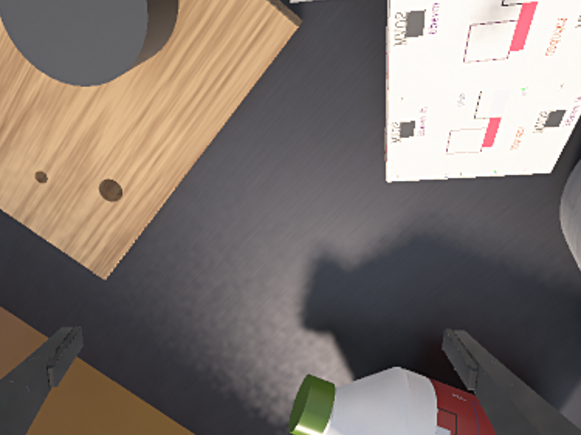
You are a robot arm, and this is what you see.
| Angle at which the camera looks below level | 63 degrees |
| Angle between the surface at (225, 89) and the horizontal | 0 degrees |
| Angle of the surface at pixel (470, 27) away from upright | 54 degrees |
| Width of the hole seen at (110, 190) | 1 centimetre |
